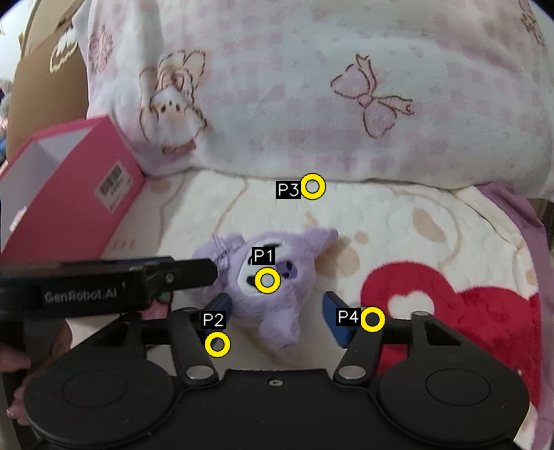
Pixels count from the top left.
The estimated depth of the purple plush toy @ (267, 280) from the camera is 13 cm.
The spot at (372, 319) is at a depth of 9 cm.
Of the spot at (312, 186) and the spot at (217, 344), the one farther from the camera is the spot at (312, 186).
